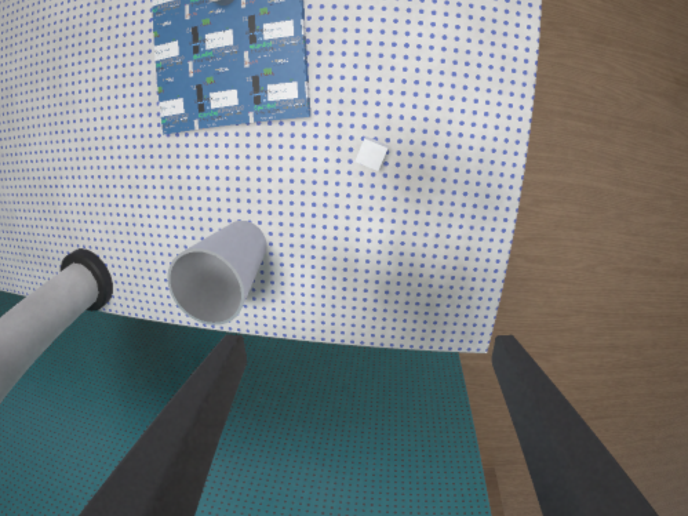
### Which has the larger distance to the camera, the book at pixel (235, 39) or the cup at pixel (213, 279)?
the cup

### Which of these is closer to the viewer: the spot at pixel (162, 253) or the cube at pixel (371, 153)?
the cube at pixel (371, 153)

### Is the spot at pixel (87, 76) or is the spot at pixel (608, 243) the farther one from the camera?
the spot at pixel (608, 243)

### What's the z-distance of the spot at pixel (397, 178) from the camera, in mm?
409 mm

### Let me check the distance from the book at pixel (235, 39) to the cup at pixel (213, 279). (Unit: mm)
249 mm

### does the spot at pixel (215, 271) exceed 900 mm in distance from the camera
no

